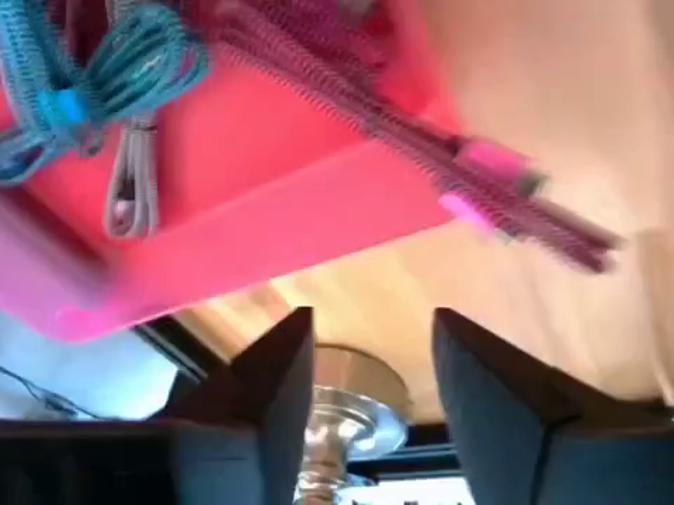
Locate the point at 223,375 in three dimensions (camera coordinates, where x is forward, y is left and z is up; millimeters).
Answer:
(72, 18, -19)

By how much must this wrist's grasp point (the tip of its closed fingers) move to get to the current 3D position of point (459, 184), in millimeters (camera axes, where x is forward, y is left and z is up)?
(17, -23, 39)

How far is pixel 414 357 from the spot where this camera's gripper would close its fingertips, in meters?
0.225

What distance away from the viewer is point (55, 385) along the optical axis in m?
2.365

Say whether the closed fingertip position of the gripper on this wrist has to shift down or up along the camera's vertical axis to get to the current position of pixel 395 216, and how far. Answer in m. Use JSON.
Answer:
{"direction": "up", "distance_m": 0.032}

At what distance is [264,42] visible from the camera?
14.9cm

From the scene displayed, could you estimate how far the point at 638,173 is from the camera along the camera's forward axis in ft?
0.658

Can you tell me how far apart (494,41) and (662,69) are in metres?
0.064

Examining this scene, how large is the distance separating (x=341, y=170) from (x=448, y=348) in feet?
0.416

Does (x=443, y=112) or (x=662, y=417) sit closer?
(x=443, y=112)

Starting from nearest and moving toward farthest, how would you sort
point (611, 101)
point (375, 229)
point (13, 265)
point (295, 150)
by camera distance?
point (375, 229)
point (611, 101)
point (295, 150)
point (13, 265)

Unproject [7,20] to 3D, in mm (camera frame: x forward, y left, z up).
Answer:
(154, 111, 79)

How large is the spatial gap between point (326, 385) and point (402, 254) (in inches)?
4.62

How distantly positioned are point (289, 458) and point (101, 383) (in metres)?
2.551

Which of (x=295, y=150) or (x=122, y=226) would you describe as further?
(x=122, y=226)

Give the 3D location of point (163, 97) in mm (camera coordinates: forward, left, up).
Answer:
(186, 71, 63)

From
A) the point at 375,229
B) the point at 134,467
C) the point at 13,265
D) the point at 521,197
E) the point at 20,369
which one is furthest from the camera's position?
the point at 20,369

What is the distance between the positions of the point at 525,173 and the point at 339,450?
0.263 metres

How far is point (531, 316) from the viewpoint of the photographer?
10.82 inches

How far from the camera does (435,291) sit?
274 millimetres

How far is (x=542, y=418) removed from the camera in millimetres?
61

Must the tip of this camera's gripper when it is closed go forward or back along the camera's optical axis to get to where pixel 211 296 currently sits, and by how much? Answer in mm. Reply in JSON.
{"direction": "forward", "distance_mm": 87}

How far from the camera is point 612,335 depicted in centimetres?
27.6

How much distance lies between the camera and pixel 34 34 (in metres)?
0.160

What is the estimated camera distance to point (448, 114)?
196mm

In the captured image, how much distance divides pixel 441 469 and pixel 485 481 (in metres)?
0.367
